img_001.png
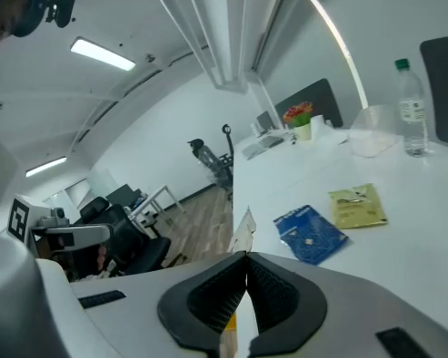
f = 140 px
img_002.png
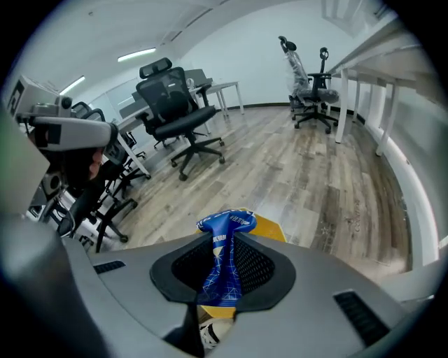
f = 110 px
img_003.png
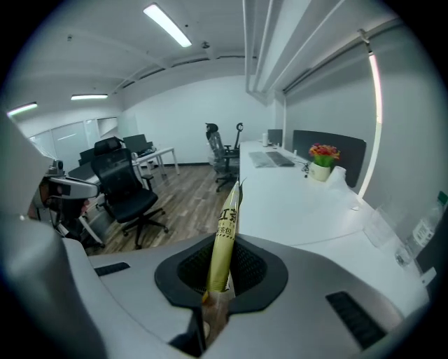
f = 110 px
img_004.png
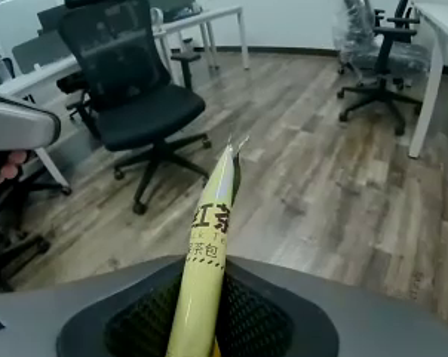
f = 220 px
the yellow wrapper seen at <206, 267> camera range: 0.09 m
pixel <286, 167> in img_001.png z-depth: 0.47 m
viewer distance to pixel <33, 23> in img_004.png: 2.25 m
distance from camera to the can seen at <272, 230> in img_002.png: 0.21 m
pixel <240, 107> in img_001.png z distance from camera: 2.88 m
